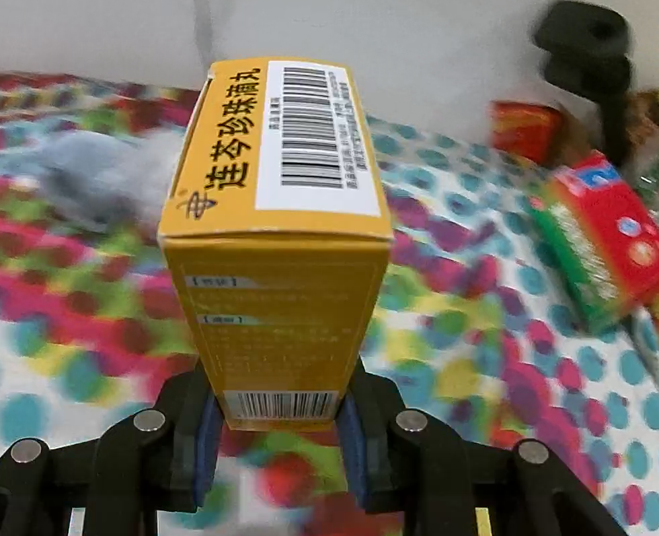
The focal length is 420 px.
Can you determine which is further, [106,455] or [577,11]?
[577,11]

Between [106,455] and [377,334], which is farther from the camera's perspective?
[377,334]

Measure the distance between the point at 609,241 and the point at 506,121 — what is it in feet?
0.545

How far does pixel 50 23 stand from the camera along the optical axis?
0.779 ft

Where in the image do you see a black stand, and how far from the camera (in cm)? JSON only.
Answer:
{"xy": [588, 50], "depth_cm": 21.4}

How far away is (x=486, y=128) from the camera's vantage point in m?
0.347

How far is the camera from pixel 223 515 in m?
0.126

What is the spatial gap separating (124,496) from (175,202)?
1.92 inches

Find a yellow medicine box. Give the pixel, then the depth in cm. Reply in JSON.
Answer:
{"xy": [280, 211], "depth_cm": 5.1}

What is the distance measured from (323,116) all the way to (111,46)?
0.305m

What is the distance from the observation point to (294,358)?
7.1 centimetres

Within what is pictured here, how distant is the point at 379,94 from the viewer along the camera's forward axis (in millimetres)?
319

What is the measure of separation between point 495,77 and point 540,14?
2.82 inches

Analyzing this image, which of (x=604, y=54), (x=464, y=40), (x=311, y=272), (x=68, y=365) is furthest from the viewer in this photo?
(x=464, y=40)

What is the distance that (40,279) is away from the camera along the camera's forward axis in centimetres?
16.6

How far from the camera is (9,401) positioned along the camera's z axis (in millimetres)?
126

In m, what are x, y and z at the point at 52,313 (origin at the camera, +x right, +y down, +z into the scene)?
(-0.124, 0.023, 0.157)

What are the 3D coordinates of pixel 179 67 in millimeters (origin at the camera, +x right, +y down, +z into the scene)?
(-118, -160, 288)

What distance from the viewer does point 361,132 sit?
0.063 meters
